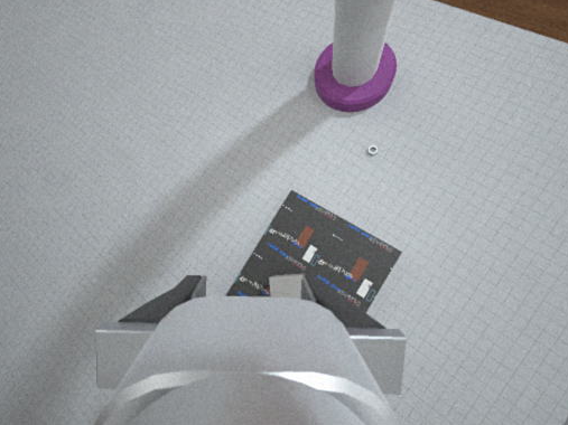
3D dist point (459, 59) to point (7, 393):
69.0 centimetres
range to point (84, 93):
38.6 centimetres
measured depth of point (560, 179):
27.9 centimetres
